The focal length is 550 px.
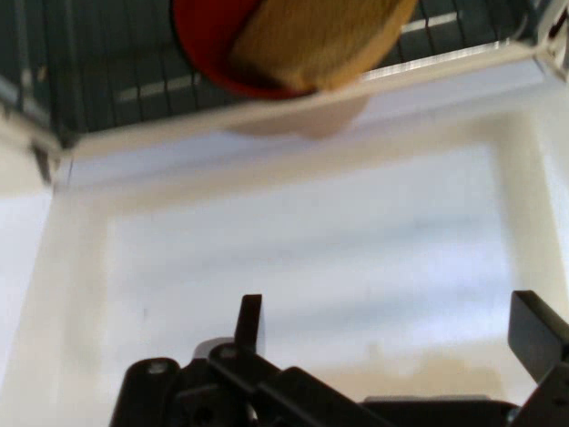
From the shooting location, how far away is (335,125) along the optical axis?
46.9 centimetres

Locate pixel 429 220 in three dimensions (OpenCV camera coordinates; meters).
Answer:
(0.115, 0.006, 0.438)

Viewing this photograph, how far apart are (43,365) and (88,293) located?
68 mm

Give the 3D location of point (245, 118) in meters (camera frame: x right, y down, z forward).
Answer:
(-0.034, -0.083, 0.481)

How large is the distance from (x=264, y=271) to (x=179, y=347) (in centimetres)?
9.1

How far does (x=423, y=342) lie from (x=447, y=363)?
2.2cm

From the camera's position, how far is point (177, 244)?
466 millimetres

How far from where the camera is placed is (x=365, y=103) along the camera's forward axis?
1.537 ft

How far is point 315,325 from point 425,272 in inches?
3.74

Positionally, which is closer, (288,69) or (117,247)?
(288,69)

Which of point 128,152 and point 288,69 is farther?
point 128,152

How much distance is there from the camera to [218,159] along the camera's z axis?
0.478 meters

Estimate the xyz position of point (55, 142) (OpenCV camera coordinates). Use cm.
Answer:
(-19.8, -6.2, 48.0)

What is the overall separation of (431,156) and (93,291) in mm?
304

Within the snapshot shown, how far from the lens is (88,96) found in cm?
50.1

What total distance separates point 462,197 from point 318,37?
0.175 meters

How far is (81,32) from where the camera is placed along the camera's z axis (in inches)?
20.46

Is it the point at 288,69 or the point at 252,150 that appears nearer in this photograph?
the point at 288,69

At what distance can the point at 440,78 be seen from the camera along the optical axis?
462 mm

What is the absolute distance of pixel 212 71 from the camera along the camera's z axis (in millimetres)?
382

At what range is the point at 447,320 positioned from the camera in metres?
0.418
